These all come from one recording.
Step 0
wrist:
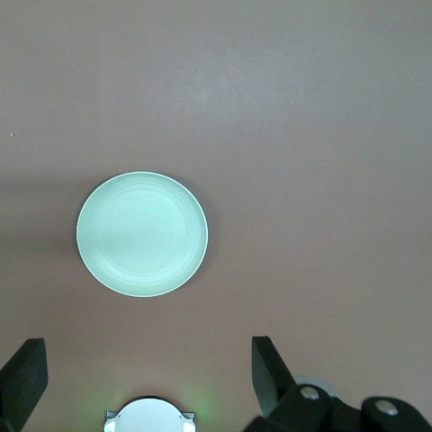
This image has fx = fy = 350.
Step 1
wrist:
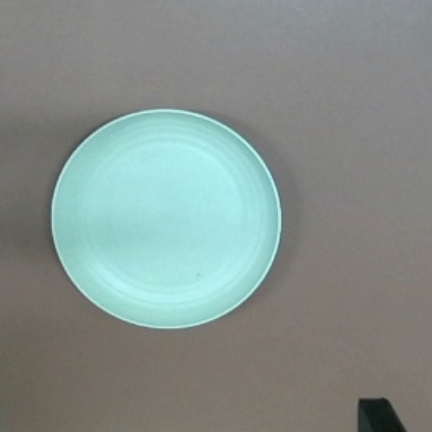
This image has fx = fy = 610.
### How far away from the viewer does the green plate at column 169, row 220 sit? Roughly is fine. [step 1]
around 611 mm

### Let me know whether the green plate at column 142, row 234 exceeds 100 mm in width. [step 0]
yep

